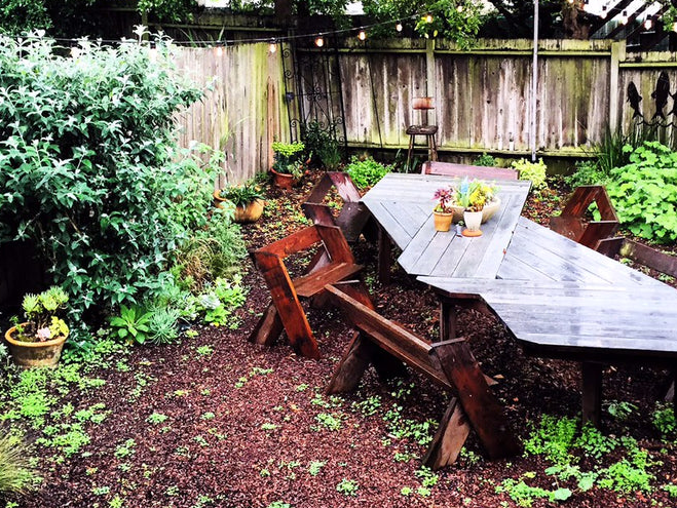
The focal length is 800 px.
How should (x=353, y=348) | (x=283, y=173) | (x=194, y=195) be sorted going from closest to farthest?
(x=353, y=348)
(x=194, y=195)
(x=283, y=173)

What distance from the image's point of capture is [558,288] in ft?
13.3

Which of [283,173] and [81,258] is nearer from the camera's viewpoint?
[81,258]

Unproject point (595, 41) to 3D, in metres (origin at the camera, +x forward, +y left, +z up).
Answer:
(8.92, -2.91, 2.41)

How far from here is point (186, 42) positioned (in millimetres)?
8918

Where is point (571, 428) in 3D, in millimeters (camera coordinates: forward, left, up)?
(3899, -1129, -843)

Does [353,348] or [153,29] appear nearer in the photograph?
[353,348]

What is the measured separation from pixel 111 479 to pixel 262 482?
0.69m

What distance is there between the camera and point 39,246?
520 cm

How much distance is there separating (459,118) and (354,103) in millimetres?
1342

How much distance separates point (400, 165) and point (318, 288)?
16.2 feet

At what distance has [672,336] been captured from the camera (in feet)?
11.3

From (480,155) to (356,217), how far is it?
12.7 feet

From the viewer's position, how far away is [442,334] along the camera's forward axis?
4.54 metres

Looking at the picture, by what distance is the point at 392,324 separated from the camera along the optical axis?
3992mm

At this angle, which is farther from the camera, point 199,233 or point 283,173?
point 283,173

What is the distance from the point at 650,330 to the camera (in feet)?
11.5

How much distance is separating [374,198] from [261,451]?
2689mm

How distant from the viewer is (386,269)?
634 centimetres

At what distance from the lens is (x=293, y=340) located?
5.00 m

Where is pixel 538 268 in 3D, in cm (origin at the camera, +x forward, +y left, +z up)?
(438, -110, -8)

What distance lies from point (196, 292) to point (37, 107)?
1.85 meters

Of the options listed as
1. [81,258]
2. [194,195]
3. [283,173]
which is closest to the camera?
[81,258]
